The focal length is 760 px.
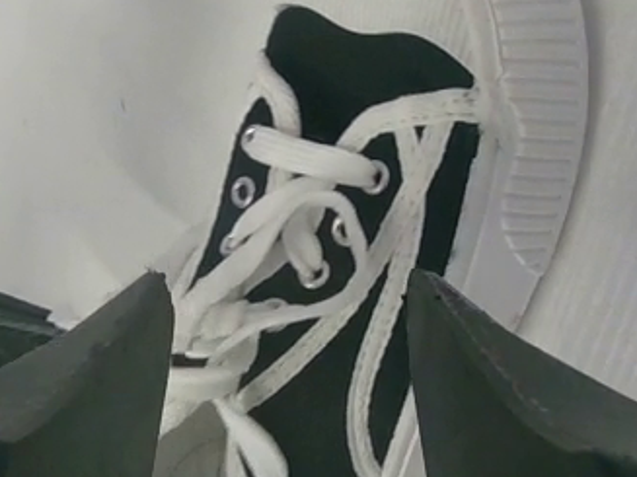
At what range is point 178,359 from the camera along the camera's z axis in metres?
0.196

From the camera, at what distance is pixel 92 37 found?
0.391 m

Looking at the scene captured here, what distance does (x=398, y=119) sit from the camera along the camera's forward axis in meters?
0.182

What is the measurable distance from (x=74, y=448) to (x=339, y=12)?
0.146m

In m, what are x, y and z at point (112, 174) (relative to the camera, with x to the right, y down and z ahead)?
(-0.106, -0.033, 0.386)

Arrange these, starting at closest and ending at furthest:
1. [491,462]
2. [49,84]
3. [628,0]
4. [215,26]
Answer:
[491,462]
[628,0]
[215,26]
[49,84]

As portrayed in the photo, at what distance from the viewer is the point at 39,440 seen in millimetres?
73

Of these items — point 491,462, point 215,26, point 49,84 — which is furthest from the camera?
point 49,84

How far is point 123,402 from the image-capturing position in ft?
0.350

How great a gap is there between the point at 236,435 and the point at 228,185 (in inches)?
2.71

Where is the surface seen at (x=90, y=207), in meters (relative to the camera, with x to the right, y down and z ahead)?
(-0.124, -0.017, 0.409)

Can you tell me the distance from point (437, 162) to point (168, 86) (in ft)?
0.632

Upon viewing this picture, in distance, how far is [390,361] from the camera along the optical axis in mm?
192

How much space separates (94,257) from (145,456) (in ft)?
0.997

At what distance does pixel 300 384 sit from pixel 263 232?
4.1 cm

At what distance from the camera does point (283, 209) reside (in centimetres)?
20.2

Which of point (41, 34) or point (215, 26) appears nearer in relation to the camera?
point (215, 26)

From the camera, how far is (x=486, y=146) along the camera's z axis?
0.176 metres

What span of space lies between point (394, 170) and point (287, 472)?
0.081 m

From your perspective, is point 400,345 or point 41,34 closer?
point 400,345

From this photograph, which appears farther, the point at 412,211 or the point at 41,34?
the point at 41,34

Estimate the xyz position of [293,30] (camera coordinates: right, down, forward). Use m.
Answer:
(-0.007, -0.059, 0.212)

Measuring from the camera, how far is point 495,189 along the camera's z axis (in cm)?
18.0
